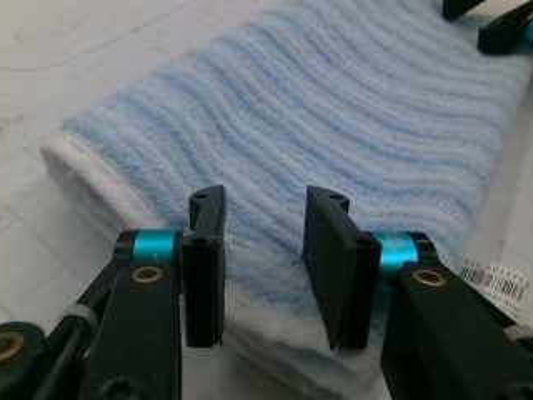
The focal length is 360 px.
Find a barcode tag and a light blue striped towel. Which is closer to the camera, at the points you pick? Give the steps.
Barcode tag: pixel (495, 279), depth ~ 13.4 cm
Light blue striped towel: pixel (348, 99), depth ~ 17.2 cm
Comparison: 13.4 < 17.2
Closer: barcode tag
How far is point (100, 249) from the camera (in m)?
0.116
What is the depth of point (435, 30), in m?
0.212
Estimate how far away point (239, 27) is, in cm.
17.1
